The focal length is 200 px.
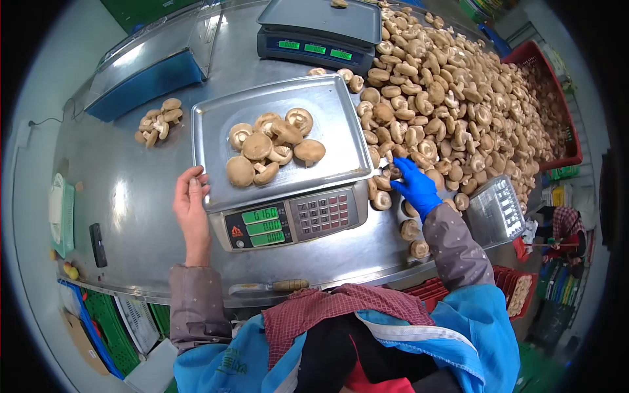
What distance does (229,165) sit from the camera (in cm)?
31.5

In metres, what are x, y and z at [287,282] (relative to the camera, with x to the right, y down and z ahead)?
(-0.048, 0.191, 0.445)

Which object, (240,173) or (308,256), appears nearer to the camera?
(240,173)

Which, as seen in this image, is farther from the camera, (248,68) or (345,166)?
(248,68)

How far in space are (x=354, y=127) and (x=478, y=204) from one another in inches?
17.12

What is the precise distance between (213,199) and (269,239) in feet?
0.494

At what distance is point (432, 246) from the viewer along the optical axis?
35.2 centimetres

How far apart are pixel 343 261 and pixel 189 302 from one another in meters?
0.356

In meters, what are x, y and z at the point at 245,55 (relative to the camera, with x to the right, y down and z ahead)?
(-0.196, -0.454, 0.483)

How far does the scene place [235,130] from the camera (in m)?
0.326

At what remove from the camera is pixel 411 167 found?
39.6 centimetres

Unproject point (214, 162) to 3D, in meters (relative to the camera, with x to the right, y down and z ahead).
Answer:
(-0.184, -0.077, 0.362)

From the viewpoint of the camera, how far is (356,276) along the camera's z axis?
1.538 feet

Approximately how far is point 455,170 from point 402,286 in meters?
1.102

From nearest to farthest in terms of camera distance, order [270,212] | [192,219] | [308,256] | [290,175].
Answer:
1. [192,219]
2. [290,175]
3. [270,212]
4. [308,256]

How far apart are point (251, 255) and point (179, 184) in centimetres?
25.4

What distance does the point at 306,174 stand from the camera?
0.369m

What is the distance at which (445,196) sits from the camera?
1.640 ft

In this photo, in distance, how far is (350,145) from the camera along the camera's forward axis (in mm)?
376

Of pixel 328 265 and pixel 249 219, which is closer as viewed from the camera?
pixel 249 219

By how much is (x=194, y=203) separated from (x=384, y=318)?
0.311 m

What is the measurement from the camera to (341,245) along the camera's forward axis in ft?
1.548

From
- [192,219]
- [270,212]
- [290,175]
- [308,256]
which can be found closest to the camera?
[192,219]
